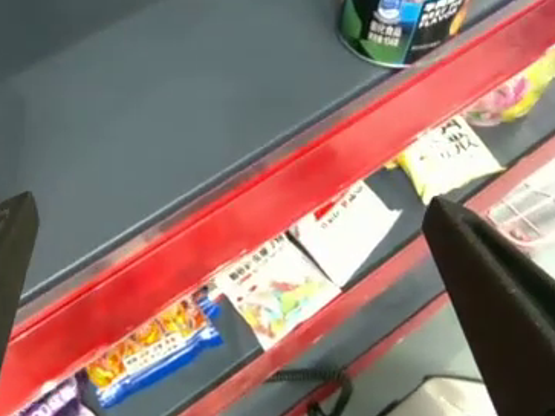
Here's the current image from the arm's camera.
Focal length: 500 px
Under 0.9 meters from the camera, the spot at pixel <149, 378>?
yes
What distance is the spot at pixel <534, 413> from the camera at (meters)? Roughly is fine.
0.09 meters
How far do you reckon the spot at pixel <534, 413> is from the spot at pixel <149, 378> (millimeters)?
514 millimeters
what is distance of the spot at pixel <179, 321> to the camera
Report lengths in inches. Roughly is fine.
22 inches
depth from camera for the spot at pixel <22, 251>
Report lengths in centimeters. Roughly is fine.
11 centimeters
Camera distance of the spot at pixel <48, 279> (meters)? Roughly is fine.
0.21 meters
